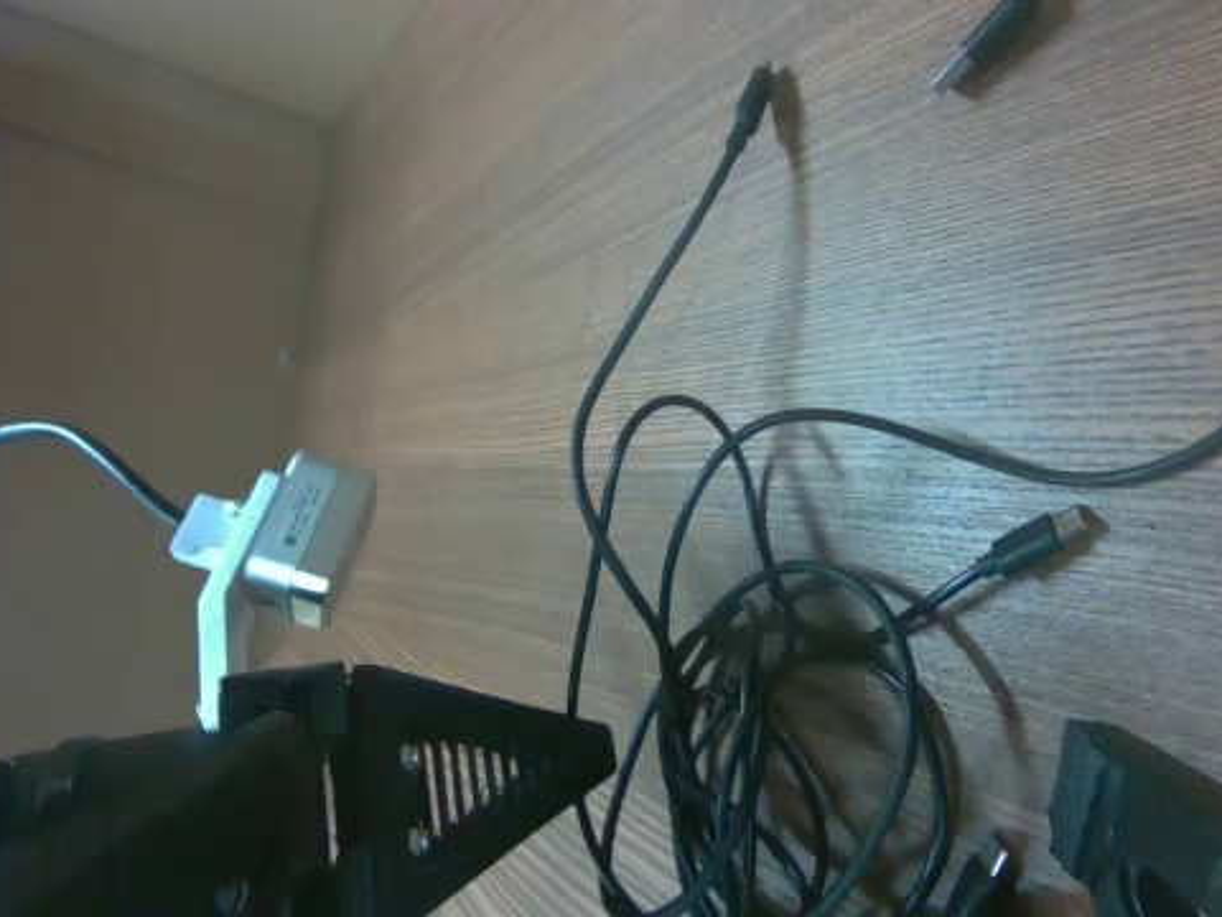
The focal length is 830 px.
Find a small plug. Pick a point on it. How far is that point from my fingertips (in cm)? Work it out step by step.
Where the fingertips would meet: pixel (692, 759), depth ~ 9.5 cm
Small plug: pixel (1055, 531), depth ~ 19.5 cm
Ahead = object depth - fingertip depth = 19.5 - 9.5 = 10.0 cm
Right of the fingertips ~ 8.6 cm
Down from the fingertips ~ -1.7 cm
Total distance = sqrt(ahead**2 + right**2 + down**2) = sqrt(10.0**2 + 8.6**2 + (-1.7)**2) = 13.3 cm
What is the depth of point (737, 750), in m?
0.259
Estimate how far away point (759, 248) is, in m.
0.298
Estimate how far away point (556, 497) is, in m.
0.392
